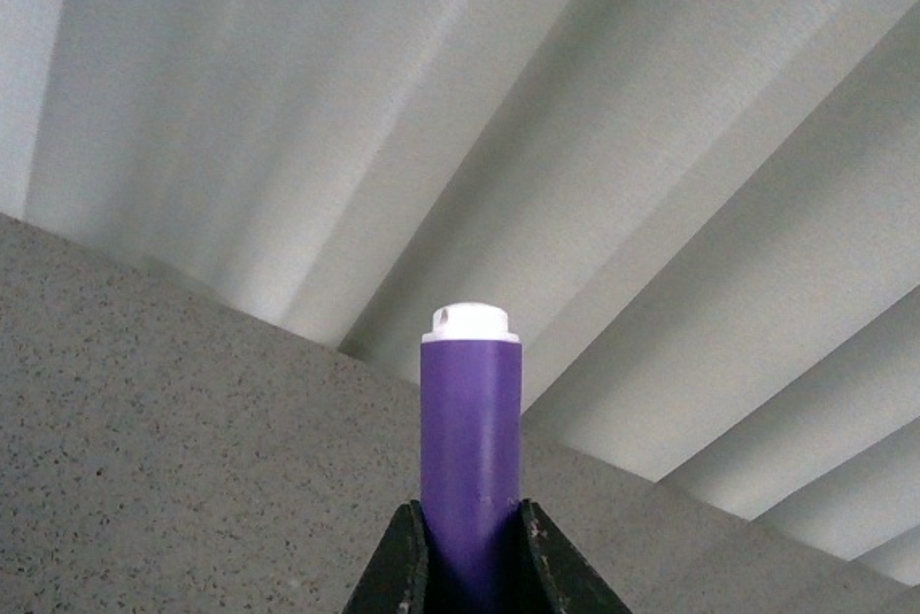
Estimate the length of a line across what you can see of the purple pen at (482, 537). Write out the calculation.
Actual size ~ 1.2 cm
Edge pixels: (429, 537), (513, 537)
Apparent size = 513 - 429 = 84 px
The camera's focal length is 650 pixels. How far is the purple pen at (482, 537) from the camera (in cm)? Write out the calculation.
Depth = focal length * actual size / apparent size = 650 * 1.2 / 84 = 9.3 cm
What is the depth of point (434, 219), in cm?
39.7
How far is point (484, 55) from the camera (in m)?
0.311
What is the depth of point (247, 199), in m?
0.390
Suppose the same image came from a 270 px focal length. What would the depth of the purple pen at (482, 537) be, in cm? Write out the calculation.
Depth = focal length * actual size / apparent size = 270 * 1.2 / 84 = 3.9 cm
